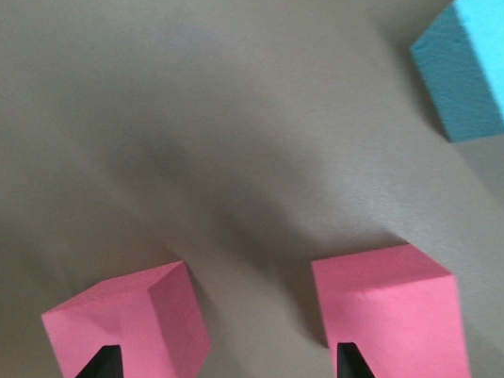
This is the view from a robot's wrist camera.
Query: If the pink block at (389, 301) were slid sideways to the nearer side edge of the photo, which edge would it reach, left or right? Return JSON.
Result: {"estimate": "right"}
Query: If the image were spun half a turn in its own plane, would the light blue block at (483, 57) lie to the right or left of the pink block at (389, 301)? Return JSON.
Result: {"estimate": "left"}
Query: Swinging the camera to the right, is the light blue block at (483, 57) lost from view later or earlier than the middle of the current shot? Return JSON.
Result: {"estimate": "later"}
